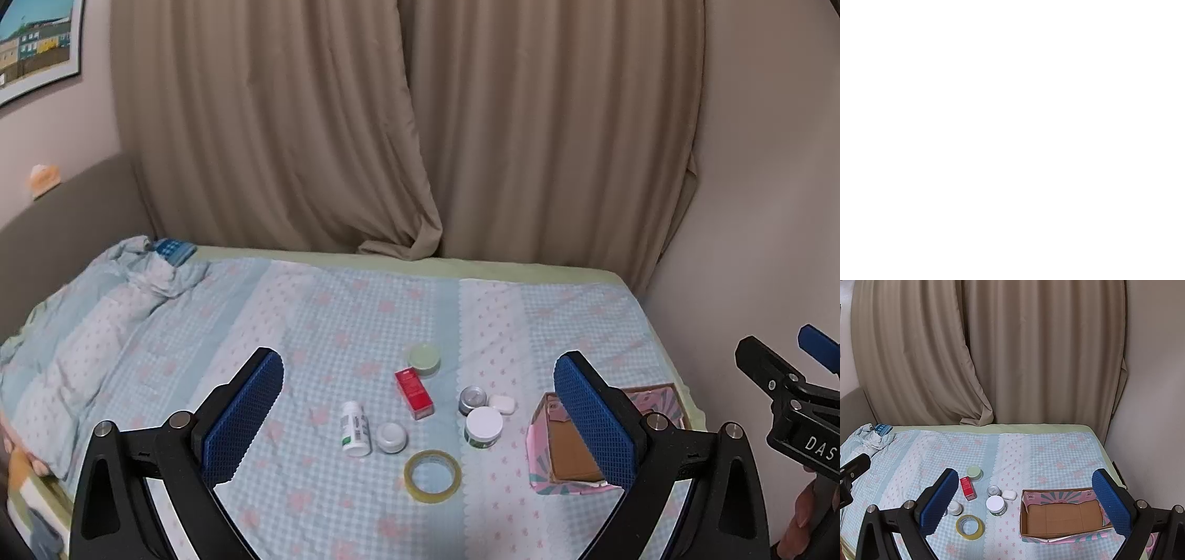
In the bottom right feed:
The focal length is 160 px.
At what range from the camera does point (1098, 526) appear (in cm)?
39.7

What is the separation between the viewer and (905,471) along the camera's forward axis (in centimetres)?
67.2

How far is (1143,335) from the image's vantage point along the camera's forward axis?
48.2cm

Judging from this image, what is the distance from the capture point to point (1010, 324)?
779 mm

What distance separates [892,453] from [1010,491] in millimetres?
810

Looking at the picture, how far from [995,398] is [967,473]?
0.524 metres

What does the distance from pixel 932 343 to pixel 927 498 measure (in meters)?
1.076

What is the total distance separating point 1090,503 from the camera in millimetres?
486

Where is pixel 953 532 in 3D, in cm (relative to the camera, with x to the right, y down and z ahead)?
(-22.1, 40.2, 43.1)

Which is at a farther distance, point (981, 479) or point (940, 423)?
point (940, 423)

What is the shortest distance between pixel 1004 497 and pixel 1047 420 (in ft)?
2.121

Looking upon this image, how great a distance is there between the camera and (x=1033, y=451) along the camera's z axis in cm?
76.9

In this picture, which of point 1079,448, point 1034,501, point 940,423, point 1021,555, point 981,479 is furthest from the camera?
point 940,423

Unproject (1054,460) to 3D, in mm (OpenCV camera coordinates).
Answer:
(194, 192, 705)

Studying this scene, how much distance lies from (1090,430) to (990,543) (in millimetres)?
848

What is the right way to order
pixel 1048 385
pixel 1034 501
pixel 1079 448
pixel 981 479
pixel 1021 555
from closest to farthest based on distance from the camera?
pixel 1021 555 < pixel 1034 501 < pixel 981 479 < pixel 1079 448 < pixel 1048 385

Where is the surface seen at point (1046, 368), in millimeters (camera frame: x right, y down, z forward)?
(195, -309, 894)

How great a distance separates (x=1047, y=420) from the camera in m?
1.069

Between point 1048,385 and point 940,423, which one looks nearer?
point 1048,385

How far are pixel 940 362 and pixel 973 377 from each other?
28.9 centimetres

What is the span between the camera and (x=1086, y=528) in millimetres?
406

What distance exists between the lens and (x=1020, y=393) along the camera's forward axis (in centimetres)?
99.5

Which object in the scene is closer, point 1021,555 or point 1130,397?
point 1021,555
